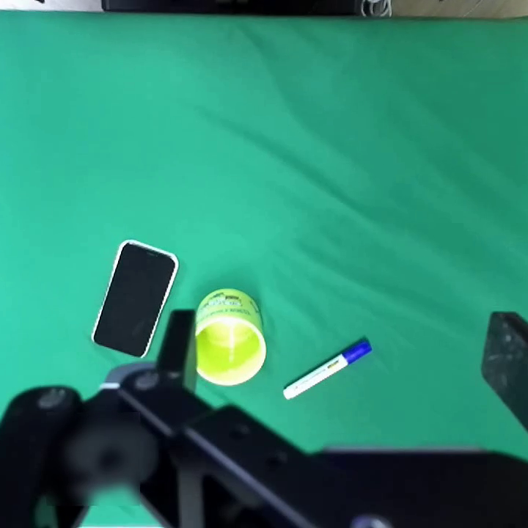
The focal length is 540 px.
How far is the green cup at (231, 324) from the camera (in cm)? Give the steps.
Actual size ≈ 11.7 cm
Edges: (231, 289), (231, 385)
Size in the image = 385 − 289 = 96 px
Depth = focal length × actual size ÷ size in the image = 540 × 11.7 ÷ 96 = 65.8 cm
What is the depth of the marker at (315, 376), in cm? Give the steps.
Actual size ≈ 13.5 cm
Edges: (284, 396), (369, 343)
Size in the image = √((369 − 284)² + (396 − 343)²) = 100 px
Depth = focal length × actual size ÷ size in the image = 540 × 13.5 ÷ 100 = 72.9 cm
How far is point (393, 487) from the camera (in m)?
0.087
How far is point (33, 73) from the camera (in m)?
0.604
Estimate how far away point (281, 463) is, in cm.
8.5
